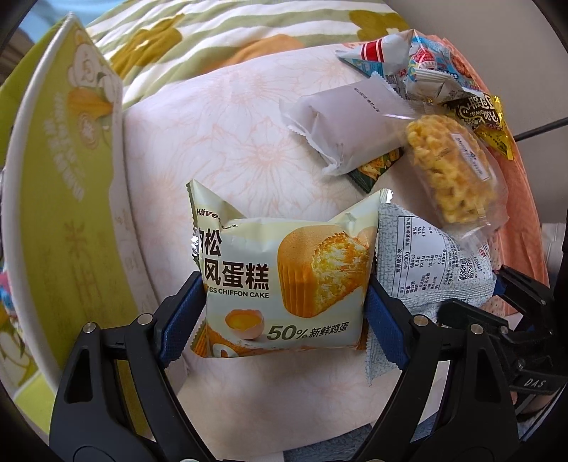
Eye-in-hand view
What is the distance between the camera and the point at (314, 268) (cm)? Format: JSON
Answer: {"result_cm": 9.7}
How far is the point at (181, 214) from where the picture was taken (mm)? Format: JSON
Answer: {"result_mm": 182}
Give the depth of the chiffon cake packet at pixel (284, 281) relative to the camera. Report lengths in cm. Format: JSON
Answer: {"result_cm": 9.6}
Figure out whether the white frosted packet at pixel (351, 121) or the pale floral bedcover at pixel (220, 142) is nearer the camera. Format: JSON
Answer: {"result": "white frosted packet"}
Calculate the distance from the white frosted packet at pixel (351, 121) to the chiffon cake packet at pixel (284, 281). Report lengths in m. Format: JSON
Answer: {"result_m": 0.127}
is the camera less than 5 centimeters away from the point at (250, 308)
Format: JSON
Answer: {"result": false}
